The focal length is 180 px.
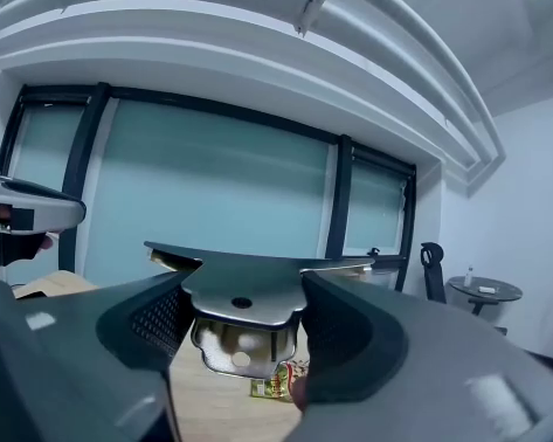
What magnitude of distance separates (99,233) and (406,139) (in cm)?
203.4

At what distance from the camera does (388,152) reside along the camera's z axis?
1.264 meters

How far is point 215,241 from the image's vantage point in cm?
99.1

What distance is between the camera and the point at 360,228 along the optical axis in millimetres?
1340

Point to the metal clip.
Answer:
[242, 295]

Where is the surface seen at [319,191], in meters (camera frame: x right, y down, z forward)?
(0.298, -0.197, 1.191)

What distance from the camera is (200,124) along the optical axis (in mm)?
882

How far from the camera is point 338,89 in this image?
81.6 cm

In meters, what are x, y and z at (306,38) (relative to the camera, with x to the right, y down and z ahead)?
(0.176, -0.830, 0.557)

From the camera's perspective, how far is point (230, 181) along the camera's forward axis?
3.230ft

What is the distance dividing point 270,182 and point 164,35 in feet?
3.353

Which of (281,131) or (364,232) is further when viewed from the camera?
(364,232)

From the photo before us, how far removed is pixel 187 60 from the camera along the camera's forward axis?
1.688 feet

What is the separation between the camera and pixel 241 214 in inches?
40.40

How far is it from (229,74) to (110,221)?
3.396ft

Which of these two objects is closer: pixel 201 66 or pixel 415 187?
pixel 201 66

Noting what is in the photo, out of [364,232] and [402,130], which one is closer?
[402,130]

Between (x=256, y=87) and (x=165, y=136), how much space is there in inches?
23.57
